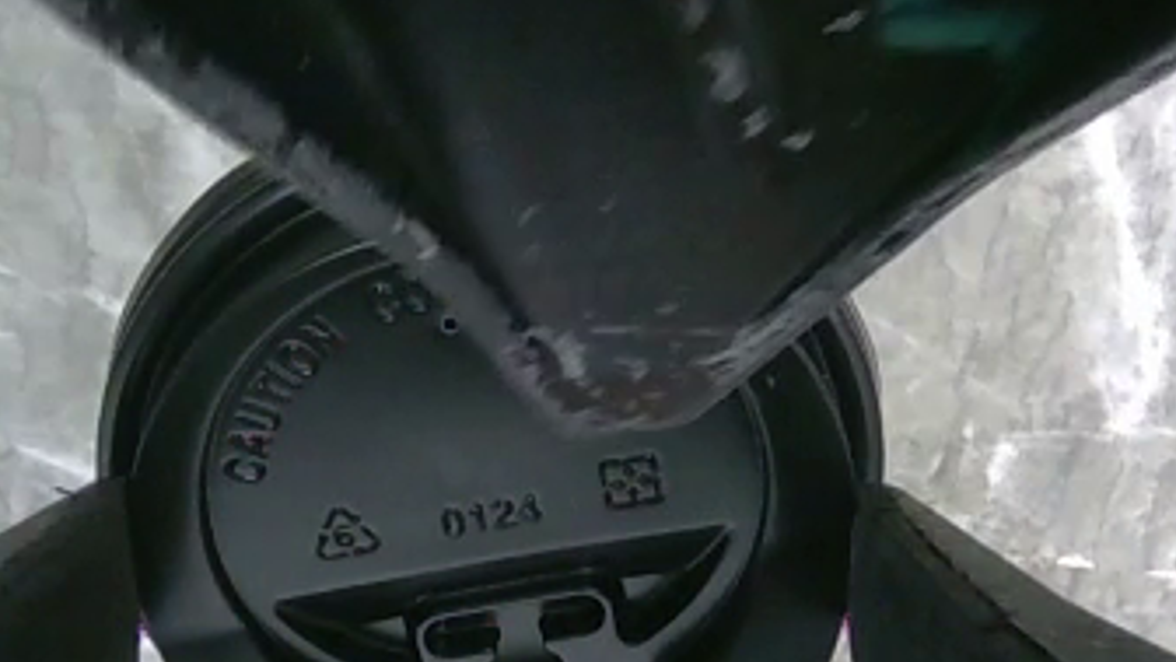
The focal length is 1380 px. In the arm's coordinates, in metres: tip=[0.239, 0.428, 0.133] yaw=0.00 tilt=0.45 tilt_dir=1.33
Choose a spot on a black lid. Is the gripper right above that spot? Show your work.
Black lid: pixel (470, 628)
Spot straight below the gripper: (491, 510)
Error right in the image: about -0.003 m
Error up in the image: about -0.011 m
Image right, in the arm's axes = (cos(yaw), sin(yaw)) = (cos(0.00), sin(0.00)) = (1.000, 0.000)
Image up, in the arm's axes = (-sin(yaw), cos(yaw)) = (0.000, 1.000)
Move = error right * image right + error up * image up = -0.003 * (1.000, 0.000) + (-0.011) * (0.000, 1.000) = (-0.003, -0.011) m
New position = tip + move = (0.239, 0.428) + (-0.003, -0.011) = (0.236, 0.417) m
Distance to move = sqrt((-0.003)^2 + (-0.011)^2) = 0.011 m
Lined up (within 0.02 m)? 0.011 < 0.02, so yes
